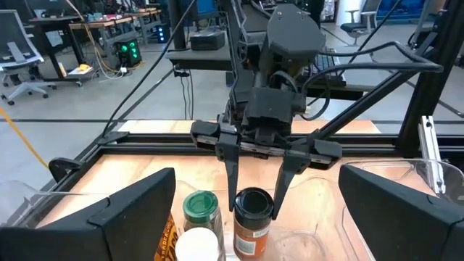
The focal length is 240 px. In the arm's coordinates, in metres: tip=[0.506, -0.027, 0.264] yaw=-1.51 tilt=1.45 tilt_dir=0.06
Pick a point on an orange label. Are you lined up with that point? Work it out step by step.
Orange label: pixel (258, 244)
Spot straight below the gripper: below the picture
Gap right in the picture ≈ 0.012 m
Gap up in the picture ≈ 0.100 m
Picture right, in the arm's axes = (cos(yaw), sin(yaw)) = (cos(-1.51), sin(-1.51)) = (0.061, -0.998)
Picture up, in the arm's axes = (-sin(yaw), cos(yaw)) = (0.998, 0.061)
Move = gap right · picture right + gap up · picture up = 0.012 · (0.061, -0.998) + 0.100 · (0.998, 0.061) = (0.101, -0.006) m
Goal = tip + move = (0.506, -0.027) + (0.101, -0.006) = (0.607, -0.033) m
Distance to move = √(0.101² + (-0.006)²) = 0.101 m
Lined up (within 0.02 m)? 0.101 ≥ 0.02, so no
